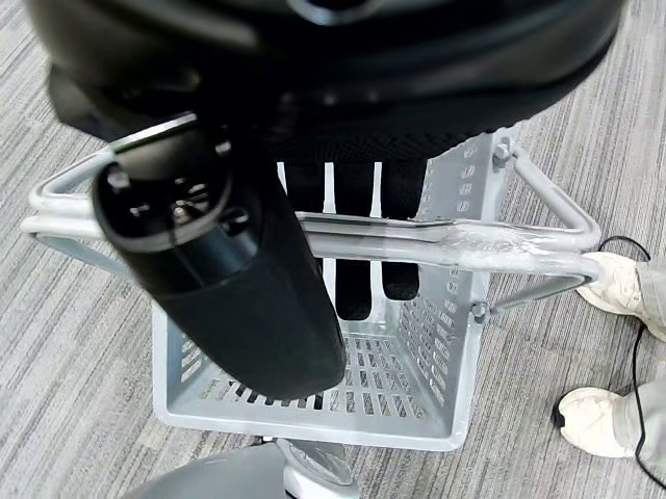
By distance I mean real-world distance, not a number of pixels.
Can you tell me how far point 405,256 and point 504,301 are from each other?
0.158 m

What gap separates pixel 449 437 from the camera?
0.269 m

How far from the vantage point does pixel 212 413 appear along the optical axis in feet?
0.904

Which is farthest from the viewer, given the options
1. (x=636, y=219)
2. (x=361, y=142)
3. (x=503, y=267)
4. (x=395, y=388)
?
(x=636, y=219)

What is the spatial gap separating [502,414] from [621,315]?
34.2 centimetres

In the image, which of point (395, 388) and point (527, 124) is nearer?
point (395, 388)

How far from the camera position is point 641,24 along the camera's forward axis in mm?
888

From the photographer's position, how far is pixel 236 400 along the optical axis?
292 mm

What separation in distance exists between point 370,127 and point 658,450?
0.883 m

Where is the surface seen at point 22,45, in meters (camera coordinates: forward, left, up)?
(0.770, 0.777, 0.535)

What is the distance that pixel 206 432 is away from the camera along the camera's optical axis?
57.4cm

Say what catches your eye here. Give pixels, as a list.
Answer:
- grey plastic basket [313, 400]

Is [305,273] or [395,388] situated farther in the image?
[395,388]

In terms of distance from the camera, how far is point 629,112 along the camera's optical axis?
799 mm

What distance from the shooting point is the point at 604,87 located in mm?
815

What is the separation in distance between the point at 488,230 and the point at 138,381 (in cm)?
68.0

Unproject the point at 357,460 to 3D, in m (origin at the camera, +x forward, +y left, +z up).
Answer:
(0.572, -0.046, -0.367)

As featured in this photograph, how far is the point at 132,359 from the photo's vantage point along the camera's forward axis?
0.598m
